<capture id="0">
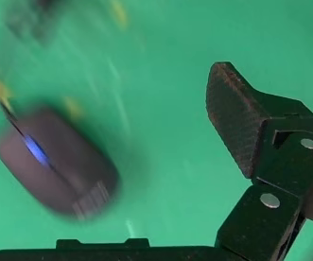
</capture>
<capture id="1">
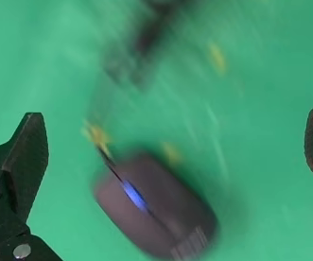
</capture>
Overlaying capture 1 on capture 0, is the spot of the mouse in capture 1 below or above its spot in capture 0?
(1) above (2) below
(2) below
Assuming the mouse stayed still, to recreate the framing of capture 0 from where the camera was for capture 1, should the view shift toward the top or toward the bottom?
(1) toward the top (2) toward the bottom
(2) toward the bottom
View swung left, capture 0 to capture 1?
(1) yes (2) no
(1) yes
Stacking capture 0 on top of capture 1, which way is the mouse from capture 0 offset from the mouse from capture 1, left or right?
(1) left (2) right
(1) left
